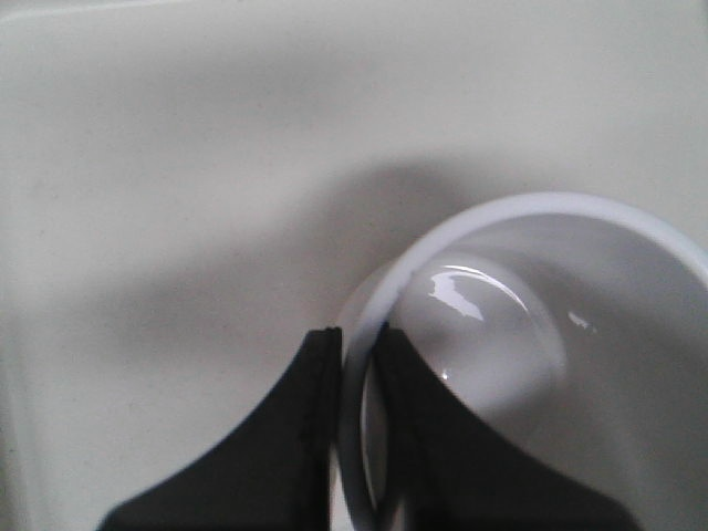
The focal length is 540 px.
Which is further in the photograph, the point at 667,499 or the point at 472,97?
the point at 472,97

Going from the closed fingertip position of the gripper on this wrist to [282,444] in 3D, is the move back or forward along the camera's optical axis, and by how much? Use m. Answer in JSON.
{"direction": "back", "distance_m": 0.046}

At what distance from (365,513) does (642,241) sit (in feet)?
0.276

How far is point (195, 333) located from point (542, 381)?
115mm

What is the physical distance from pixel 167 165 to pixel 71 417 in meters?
0.084

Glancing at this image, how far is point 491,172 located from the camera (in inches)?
8.03

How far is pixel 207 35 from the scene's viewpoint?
7.36 inches

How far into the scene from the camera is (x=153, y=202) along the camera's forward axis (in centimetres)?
17.9

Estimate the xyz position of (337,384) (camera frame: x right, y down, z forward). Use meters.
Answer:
(-0.003, 0.025, 0.095)

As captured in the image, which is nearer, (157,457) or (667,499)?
(667,499)

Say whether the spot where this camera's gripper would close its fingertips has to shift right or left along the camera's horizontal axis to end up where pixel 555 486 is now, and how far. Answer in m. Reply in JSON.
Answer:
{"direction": "right", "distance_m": 0.022}

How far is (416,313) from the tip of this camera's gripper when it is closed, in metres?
0.073

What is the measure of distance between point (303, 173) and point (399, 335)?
0.095 m

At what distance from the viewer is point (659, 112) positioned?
0.220 meters

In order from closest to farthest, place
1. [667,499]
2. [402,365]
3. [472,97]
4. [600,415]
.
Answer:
1. [402,365]
2. [667,499]
3. [600,415]
4. [472,97]

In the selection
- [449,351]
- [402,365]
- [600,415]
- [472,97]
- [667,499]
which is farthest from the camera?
[472,97]

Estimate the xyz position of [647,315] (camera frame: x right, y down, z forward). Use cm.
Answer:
(7.5, 1.9, 14.1)

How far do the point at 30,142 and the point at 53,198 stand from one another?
0.019 metres

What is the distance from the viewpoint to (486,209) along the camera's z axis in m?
0.117

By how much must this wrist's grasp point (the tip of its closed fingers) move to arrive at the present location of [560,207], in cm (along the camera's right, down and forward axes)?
(4.5, -4.1, 0.3)

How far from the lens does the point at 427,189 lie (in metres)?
0.198

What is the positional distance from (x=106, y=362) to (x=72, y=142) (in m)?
0.071

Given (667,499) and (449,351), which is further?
(449,351)

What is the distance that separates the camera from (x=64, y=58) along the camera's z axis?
0.582 feet

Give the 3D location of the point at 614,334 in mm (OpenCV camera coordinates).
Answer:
(73, 26, 154)

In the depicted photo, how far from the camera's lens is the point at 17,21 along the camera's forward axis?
174 millimetres

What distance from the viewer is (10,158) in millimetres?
172
